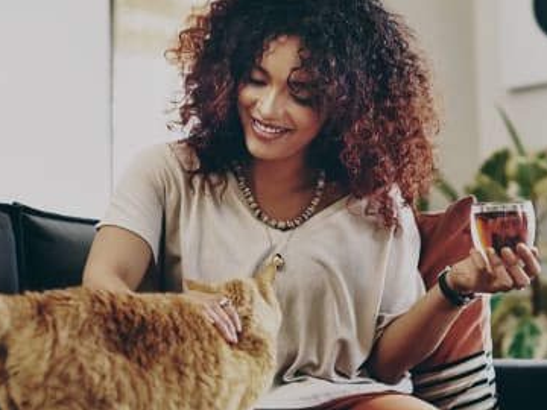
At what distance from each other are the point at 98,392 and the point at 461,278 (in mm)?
631

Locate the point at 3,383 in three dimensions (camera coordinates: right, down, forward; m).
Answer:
(-0.30, 0.20, 1.22)

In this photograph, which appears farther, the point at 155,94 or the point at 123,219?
the point at 155,94

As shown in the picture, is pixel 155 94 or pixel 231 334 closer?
pixel 231 334

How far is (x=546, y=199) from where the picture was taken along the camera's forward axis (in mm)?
3508

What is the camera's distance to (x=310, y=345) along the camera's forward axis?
1693mm

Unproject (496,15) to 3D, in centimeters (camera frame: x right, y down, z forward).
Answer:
(78, -66, 392)

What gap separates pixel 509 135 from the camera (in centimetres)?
384

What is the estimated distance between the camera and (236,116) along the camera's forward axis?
179cm

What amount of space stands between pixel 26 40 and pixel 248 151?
104 cm

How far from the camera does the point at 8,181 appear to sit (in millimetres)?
2576

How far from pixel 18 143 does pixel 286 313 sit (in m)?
1.14

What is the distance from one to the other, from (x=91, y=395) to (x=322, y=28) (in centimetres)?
80

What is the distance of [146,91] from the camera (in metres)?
3.09

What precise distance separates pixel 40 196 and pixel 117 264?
1.04 m

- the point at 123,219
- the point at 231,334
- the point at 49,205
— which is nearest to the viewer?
the point at 231,334

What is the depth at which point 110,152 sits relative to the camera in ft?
9.16

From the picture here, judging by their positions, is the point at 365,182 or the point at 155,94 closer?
the point at 365,182

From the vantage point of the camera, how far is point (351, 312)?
5.64 feet

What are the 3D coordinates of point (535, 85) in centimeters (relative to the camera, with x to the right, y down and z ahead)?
(88, -40, 376)

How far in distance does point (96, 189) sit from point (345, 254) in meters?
1.17

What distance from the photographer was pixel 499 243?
59.7 inches

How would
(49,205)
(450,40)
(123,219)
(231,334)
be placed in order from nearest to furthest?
(231,334), (123,219), (49,205), (450,40)
